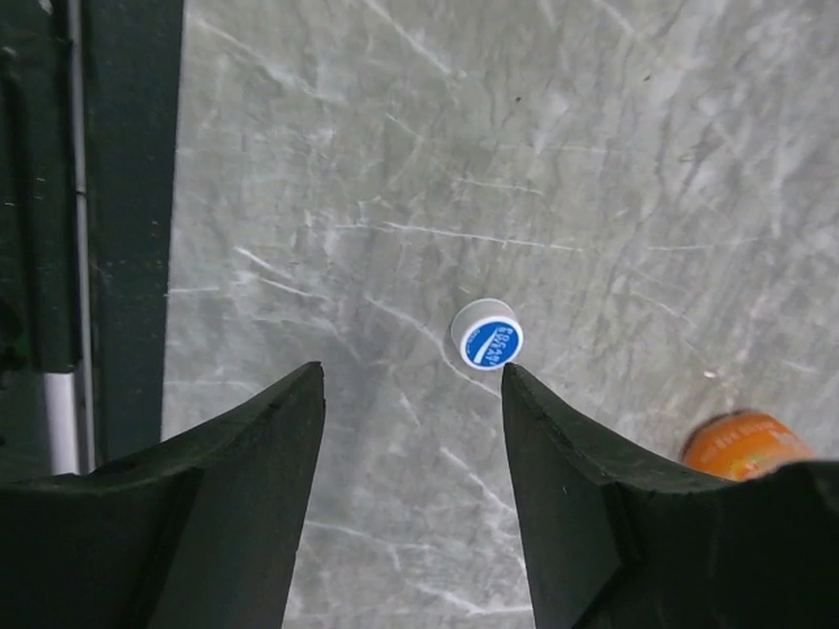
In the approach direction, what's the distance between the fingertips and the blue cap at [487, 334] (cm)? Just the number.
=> 5.5
